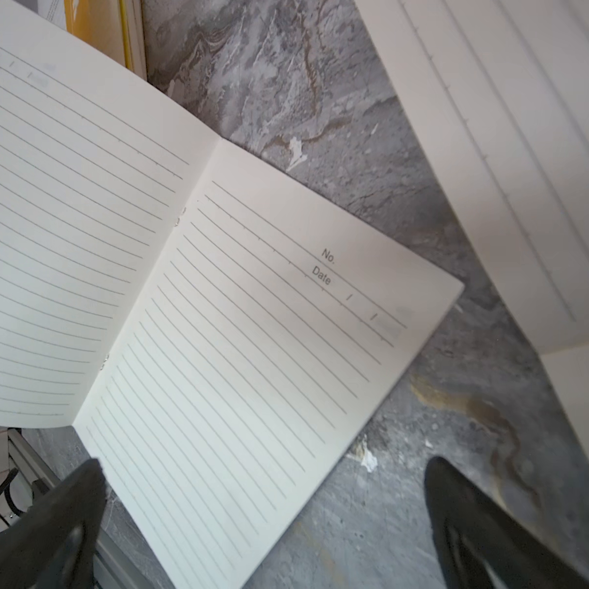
Q: how far are the fingertips from the flat page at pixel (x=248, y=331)? Reply in plain English.
Answer: The flat page is 0.080 metres away.
